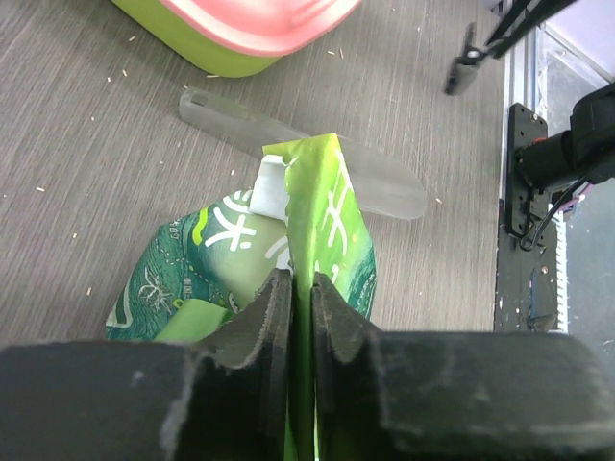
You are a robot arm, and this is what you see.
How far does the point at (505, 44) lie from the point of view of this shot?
238 millimeters

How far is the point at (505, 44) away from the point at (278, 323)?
242 millimeters

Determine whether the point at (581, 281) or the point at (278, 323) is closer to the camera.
the point at (278, 323)

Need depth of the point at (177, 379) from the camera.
34 millimeters

